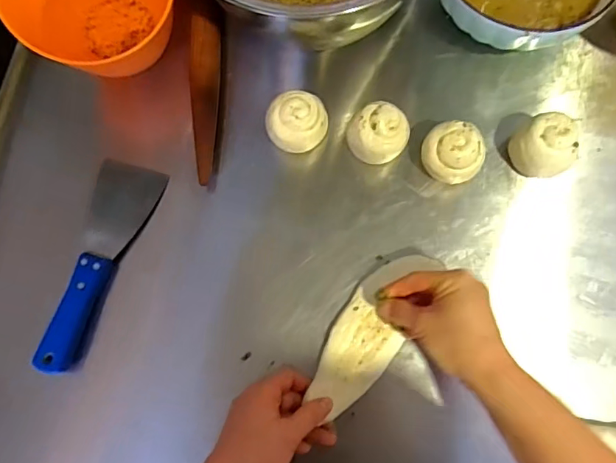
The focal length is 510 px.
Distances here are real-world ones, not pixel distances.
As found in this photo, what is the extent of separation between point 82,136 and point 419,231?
53.2cm

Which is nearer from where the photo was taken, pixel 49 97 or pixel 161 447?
pixel 49 97

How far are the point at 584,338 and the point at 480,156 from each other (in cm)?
20.5

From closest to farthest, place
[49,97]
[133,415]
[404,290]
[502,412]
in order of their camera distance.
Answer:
1. [502,412]
2. [404,290]
3. [49,97]
4. [133,415]

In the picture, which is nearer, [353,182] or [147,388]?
[353,182]

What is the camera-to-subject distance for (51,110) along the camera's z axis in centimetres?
71.3

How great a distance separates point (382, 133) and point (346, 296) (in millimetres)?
162

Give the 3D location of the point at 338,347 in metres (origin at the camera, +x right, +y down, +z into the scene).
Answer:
(0.029, 0.108, 0.473)

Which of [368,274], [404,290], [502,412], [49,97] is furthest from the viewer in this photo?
[49,97]

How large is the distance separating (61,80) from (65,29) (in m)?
0.219

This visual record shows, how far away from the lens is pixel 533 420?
338mm

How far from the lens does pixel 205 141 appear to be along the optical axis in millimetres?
523

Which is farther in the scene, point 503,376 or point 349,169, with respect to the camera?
point 349,169

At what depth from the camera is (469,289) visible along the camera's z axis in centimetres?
40.0

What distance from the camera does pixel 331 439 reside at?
0.462 m

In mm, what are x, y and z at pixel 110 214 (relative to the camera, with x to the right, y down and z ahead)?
(-210, -18, 536)

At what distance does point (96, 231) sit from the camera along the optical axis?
20.65 inches

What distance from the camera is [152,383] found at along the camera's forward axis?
0.868 m

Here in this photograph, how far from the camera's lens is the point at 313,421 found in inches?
16.82

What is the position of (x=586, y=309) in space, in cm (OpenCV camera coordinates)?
(27.3, 7.6, 49.5)

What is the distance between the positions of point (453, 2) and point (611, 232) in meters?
0.272

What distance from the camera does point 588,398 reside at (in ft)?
1.592

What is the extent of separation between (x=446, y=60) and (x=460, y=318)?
33.9 cm
